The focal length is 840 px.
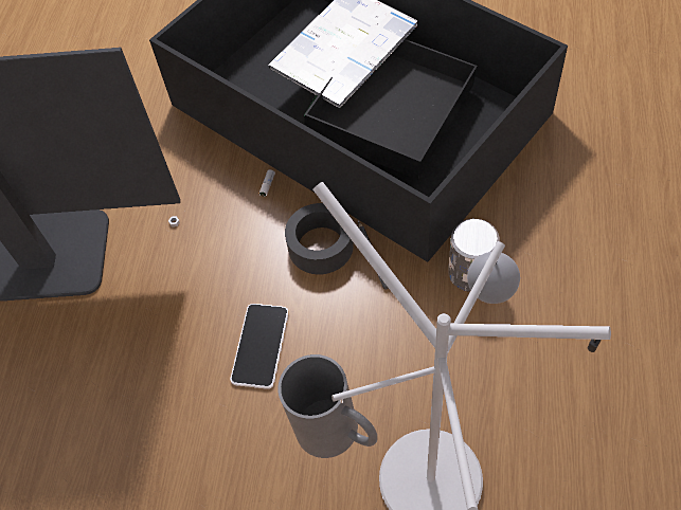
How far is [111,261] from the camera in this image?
4.746ft

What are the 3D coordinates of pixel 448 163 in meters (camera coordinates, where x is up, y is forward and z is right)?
(0.164, 1.506, 0.193)

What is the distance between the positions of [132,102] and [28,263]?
43.6 cm

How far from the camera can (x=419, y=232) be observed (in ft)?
4.417

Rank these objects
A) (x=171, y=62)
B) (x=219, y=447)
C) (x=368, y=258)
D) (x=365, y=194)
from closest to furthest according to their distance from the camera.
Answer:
1. (x=368, y=258)
2. (x=219, y=447)
3. (x=365, y=194)
4. (x=171, y=62)

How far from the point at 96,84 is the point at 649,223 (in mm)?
910

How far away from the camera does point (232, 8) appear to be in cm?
160.9

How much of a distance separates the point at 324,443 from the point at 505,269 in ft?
0.877

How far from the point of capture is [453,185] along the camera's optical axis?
130.6cm

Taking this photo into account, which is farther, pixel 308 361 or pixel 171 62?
pixel 171 62

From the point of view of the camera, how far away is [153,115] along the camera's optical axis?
1.616 m

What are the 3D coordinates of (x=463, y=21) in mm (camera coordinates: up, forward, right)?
(422, 1523, 222)

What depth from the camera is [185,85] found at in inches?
59.83

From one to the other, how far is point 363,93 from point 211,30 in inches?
12.36

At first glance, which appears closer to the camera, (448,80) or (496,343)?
(496,343)

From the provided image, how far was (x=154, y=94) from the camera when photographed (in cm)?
164.4

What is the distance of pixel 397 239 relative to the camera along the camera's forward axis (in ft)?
4.646
